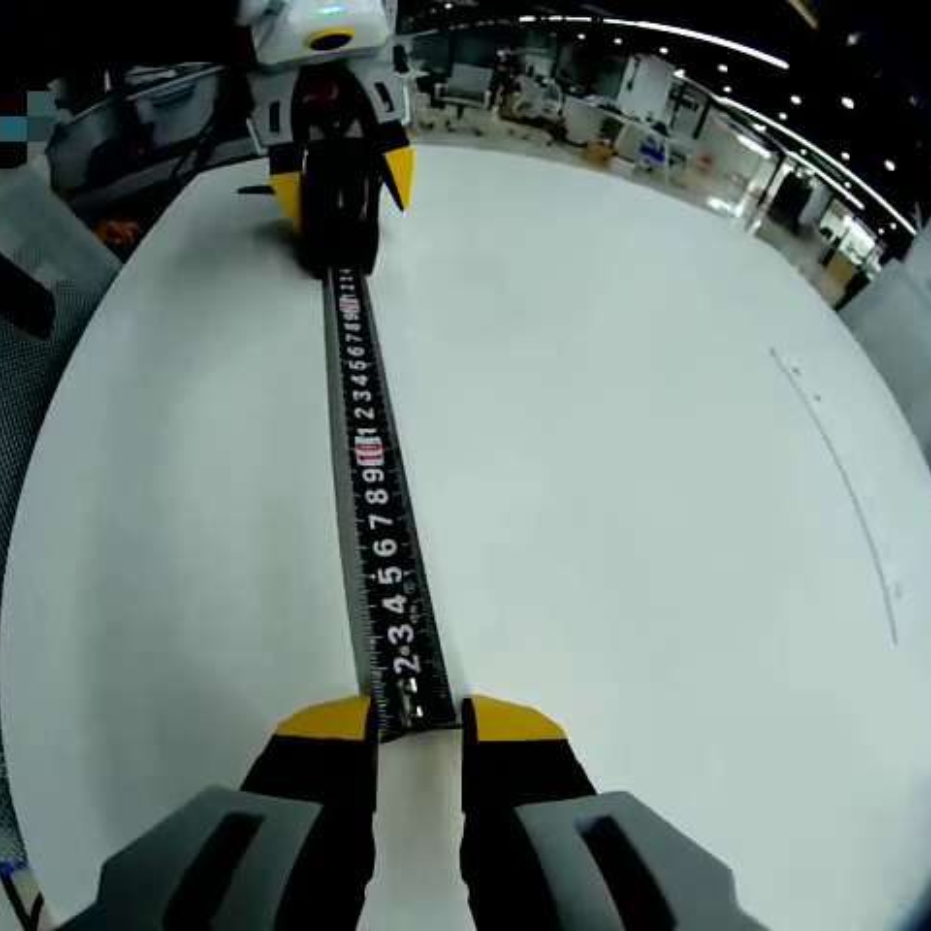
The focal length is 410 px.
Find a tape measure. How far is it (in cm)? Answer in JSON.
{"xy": [385, 577], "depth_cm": 13.5}
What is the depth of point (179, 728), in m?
0.11
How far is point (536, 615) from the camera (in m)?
0.14
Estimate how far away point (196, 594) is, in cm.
13.6
